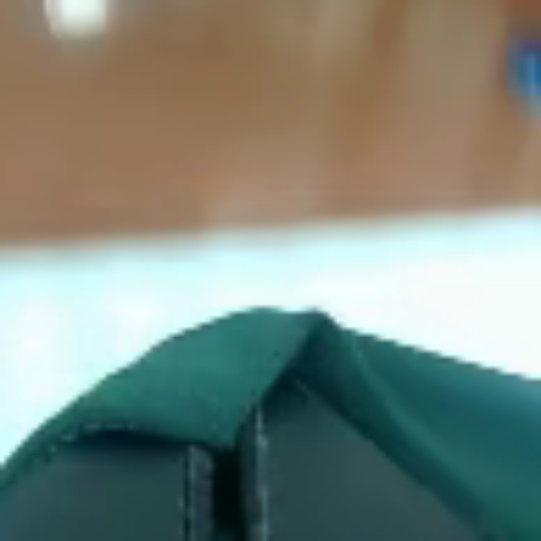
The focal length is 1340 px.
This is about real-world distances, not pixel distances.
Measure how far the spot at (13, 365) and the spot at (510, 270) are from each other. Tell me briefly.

37.6 cm

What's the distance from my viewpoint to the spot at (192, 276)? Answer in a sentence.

I'd say 96.6 cm.

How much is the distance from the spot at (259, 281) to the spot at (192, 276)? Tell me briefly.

approx 4.8 cm

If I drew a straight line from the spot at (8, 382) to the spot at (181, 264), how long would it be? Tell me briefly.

Somewhere around 16.4 cm.

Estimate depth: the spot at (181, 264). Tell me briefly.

Maybe 97.3 cm.

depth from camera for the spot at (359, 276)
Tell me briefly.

Around 98.6 cm.

